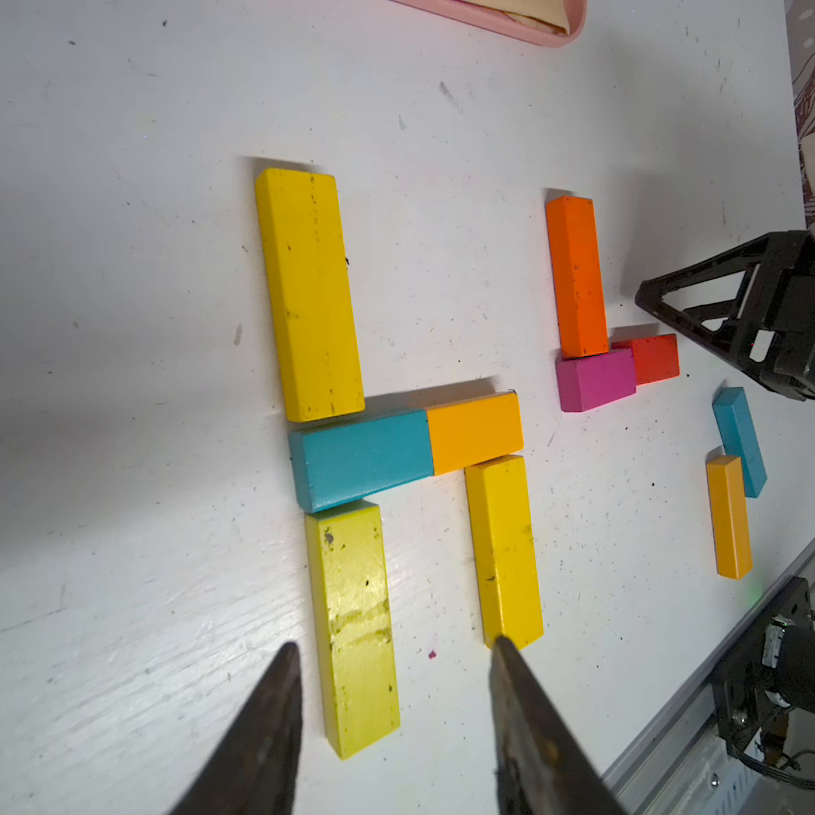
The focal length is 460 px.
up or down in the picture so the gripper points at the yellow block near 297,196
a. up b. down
a. up
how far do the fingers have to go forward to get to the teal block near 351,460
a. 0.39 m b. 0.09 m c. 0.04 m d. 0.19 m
b. 0.09 m
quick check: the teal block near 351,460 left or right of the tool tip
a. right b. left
b. left
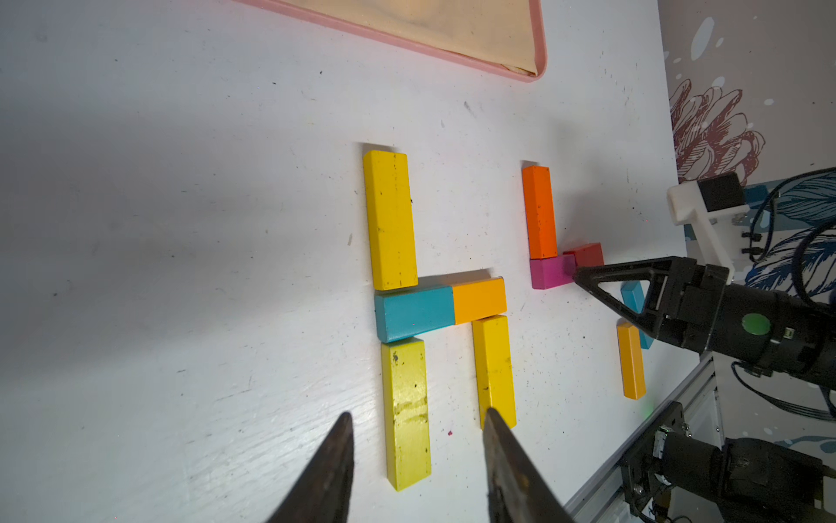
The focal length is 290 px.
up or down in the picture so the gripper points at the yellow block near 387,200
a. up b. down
a. up
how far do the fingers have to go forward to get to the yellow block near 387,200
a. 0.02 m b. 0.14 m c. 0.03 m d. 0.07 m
b. 0.14 m
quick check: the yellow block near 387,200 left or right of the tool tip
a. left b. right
a. left
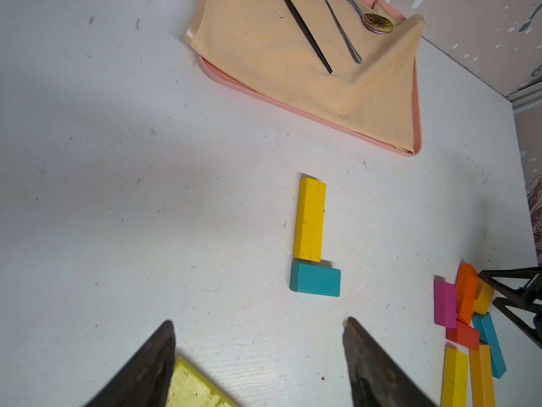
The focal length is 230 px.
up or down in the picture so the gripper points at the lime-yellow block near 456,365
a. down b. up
a. down
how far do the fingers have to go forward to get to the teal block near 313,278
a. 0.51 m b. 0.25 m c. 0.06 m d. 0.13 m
d. 0.13 m
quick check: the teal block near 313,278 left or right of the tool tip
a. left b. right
b. right
